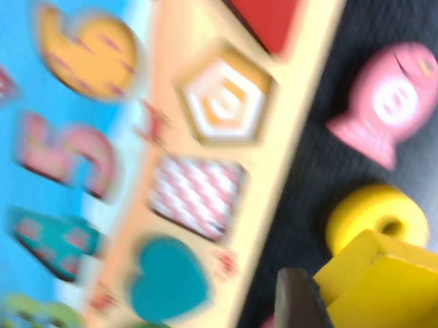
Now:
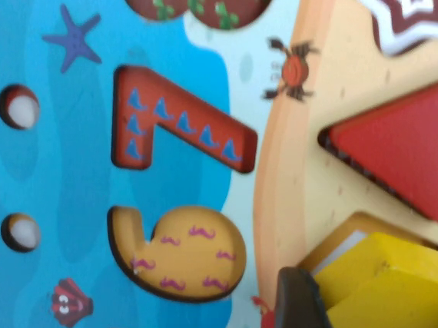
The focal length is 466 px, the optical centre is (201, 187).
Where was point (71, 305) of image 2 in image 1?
out of view
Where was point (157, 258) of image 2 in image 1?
[74, 60]
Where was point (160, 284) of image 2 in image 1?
[74, 82]
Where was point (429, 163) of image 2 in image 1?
[274, 7]
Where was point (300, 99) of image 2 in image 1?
out of view
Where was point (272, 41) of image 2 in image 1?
out of view
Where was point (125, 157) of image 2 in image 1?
out of view
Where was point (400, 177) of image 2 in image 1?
[254, 15]
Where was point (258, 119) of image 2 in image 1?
out of view
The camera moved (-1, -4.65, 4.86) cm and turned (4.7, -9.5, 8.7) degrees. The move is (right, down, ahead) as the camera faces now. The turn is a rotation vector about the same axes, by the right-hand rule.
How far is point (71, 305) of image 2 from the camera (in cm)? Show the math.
Same point in image 1: out of view, so can't triangulate
Depth: about 13.5 cm
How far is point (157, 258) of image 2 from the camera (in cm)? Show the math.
Same point in image 1: (74, 60)
Lens distortion: small
Corrected for the turn = (74, 60) rotated by (-4.7, 9.5, -8.7) degrees = (141, 117)
Parallax in y = 117 - 258 = -141 px
Pixels from centre = 117 - 187 = -70 px
Depth = (focal length * move down - pixels from centre * move ahead) / parallax = (466 * (-4.65) - (-70) * 4.86) / (-141) = (-2166.9 - (-340.2)) / (-141) = -1826.7 / (-141) = 13.0 cm
